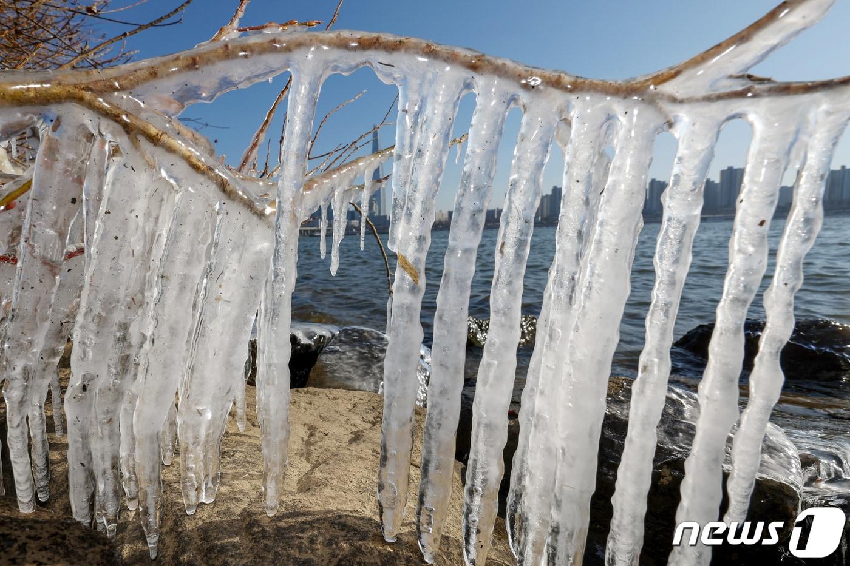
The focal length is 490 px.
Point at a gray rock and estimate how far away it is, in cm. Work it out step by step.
Pixel: (362, 363)
Opposite edges: (317, 360), (430, 370)
Size in the image = √((430 - 317)² + (370 - 360)²) = 113 px
Physical size ≈ 33.4 cm
Depth = focal length · physical size / size in the image = 490 · 33.4 / 113 = 144.8 cm
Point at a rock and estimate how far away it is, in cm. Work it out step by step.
Pixel: (669, 477)
Opposite edges: (457, 438), (799, 502)
Size in the image = √((799 - 457)² + (502 - 438)²) = 348 px
Physical size ≈ 57.5 cm
Depth = focal length · physical size / size in the image = 490 · 57.5 / 348 = 81.0 cm
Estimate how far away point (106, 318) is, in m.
0.47
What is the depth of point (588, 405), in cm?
45.8
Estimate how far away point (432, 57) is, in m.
0.44
